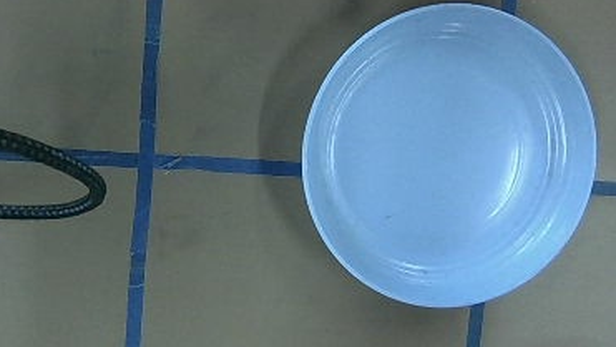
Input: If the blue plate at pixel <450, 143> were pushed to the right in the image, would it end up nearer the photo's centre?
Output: no
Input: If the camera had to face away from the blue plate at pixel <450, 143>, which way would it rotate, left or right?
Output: left
